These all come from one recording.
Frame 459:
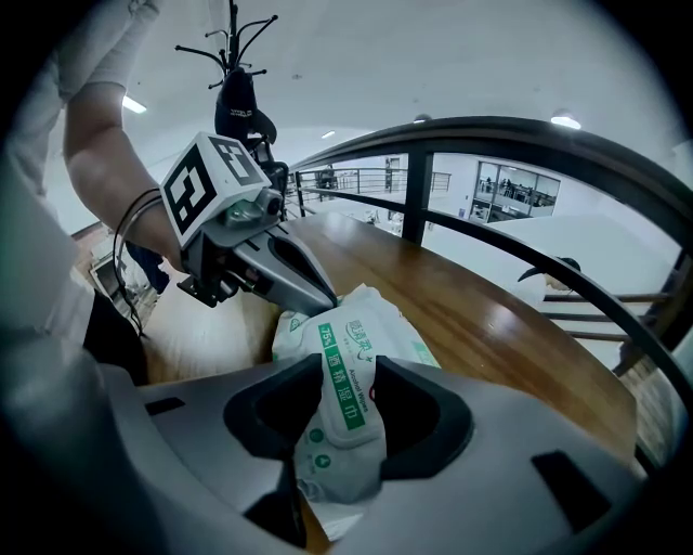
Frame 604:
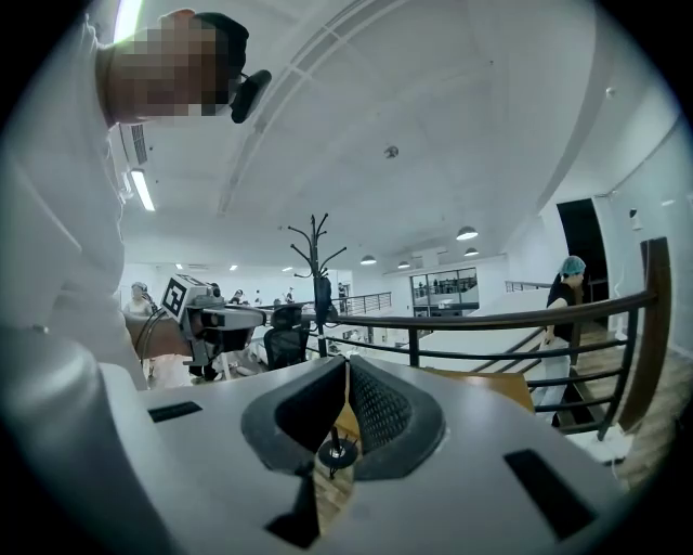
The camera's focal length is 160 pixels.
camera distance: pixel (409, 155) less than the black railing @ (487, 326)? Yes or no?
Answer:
no
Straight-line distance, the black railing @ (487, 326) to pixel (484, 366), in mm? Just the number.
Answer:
1735
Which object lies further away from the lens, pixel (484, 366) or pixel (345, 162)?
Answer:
pixel (345, 162)
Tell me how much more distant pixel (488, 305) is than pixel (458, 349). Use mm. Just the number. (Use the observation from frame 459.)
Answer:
45
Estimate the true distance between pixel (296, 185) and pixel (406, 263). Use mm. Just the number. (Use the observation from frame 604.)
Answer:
5521
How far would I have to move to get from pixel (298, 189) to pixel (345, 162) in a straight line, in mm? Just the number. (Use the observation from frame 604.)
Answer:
1214
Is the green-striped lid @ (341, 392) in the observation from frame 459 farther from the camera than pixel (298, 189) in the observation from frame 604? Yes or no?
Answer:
no
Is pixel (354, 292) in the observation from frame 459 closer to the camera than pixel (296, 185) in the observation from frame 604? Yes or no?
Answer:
yes
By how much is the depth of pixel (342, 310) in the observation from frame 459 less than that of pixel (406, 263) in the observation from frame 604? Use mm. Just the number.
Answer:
6840
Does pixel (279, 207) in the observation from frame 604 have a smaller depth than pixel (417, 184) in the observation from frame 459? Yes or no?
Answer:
no
